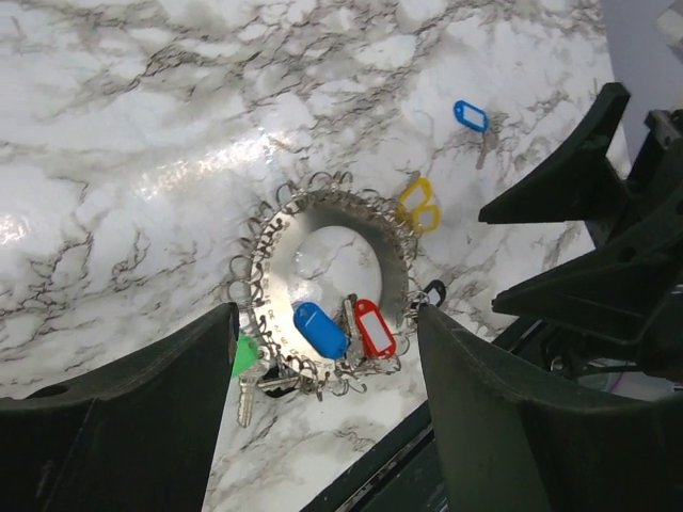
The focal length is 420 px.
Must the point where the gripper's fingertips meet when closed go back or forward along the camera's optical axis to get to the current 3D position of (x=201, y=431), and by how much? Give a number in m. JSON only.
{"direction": "back", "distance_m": 0.038}

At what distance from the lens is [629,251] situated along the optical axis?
0.693 feet

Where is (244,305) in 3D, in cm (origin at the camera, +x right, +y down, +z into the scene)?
(-6.5, 2.9, 27.2)

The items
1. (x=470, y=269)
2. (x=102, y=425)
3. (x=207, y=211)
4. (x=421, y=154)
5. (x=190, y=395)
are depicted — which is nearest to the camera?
(x=102, y=425)

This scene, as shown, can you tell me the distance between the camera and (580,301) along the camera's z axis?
240mm

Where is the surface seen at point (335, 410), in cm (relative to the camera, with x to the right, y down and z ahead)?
(-0.7, 11.1, 31.2)

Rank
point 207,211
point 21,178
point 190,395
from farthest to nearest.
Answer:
point 207,211
point 21,178
point 190,395

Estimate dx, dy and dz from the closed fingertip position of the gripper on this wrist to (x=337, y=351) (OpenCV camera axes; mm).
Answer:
(2, 46, 149)

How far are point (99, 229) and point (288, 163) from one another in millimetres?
126

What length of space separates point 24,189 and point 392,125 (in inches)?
10.17

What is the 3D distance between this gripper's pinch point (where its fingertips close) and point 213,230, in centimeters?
13.9

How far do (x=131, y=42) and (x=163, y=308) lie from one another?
0.502ft

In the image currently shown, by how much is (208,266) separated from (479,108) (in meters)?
0.316

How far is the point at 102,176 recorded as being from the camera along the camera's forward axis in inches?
8.87

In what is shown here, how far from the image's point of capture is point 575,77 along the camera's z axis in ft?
1.780

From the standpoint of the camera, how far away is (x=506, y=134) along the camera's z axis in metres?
0.447

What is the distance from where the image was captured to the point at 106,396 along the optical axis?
71 millimetres

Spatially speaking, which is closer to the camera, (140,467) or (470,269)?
(140,467)

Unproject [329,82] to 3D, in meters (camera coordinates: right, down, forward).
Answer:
(-0.011, -0.134, 0.313)

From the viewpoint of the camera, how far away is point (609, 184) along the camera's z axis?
279 millimetres

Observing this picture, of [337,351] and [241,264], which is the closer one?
[241,264]

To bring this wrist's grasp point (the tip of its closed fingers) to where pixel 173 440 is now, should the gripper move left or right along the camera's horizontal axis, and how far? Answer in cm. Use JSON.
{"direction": "left", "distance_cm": 3.2}

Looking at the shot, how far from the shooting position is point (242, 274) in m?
0.271

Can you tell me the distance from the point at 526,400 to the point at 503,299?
0.202 meters

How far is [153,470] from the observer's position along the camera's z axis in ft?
0.275

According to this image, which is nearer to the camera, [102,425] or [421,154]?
[102,425]

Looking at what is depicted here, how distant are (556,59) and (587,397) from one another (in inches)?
22.35
